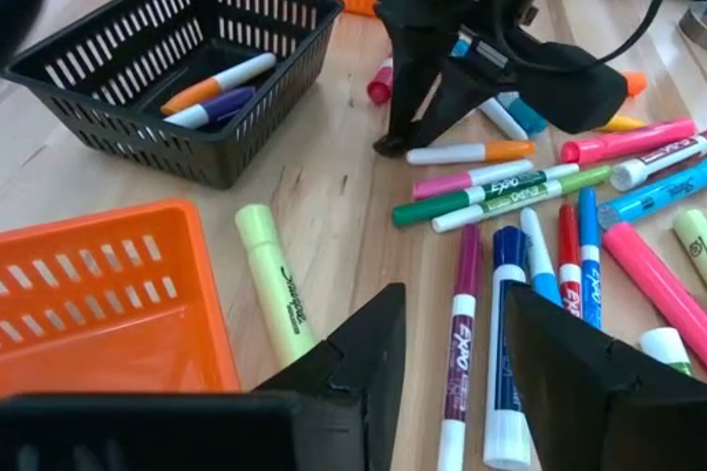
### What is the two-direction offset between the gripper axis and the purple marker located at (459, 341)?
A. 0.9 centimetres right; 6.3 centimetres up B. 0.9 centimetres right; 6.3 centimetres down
B

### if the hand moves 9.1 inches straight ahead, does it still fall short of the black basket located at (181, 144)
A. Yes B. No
B

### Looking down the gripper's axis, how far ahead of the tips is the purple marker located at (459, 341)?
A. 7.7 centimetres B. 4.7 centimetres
A

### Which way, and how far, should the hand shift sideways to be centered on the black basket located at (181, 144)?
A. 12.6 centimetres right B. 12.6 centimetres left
B

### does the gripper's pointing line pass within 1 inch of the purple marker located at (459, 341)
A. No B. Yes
A

